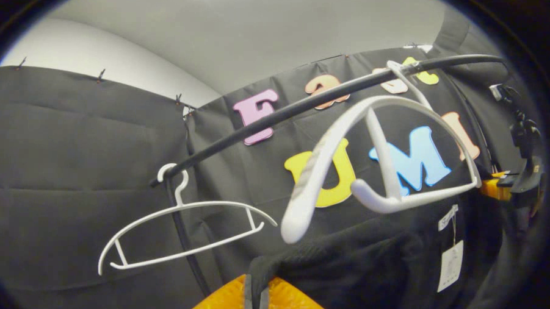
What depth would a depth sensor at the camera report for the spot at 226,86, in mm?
2658
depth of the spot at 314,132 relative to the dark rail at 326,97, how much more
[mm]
693
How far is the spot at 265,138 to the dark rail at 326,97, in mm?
779
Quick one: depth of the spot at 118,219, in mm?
521
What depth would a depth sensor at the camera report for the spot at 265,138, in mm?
1033
